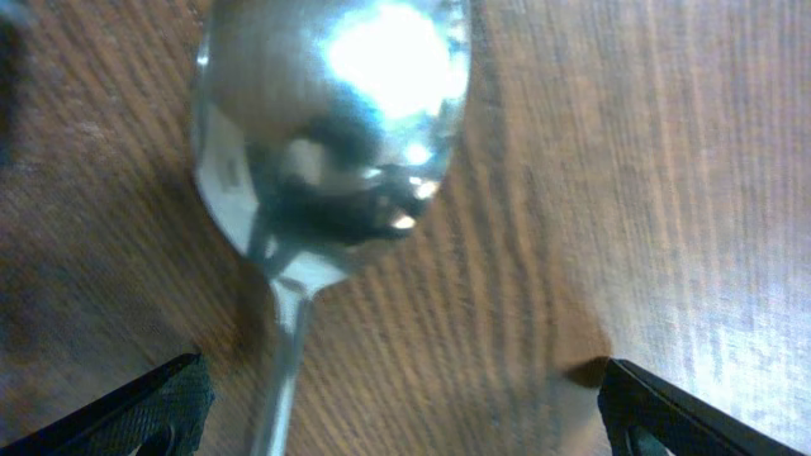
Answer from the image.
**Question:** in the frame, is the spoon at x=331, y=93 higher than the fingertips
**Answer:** yes

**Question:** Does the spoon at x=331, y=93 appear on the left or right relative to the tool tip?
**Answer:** left

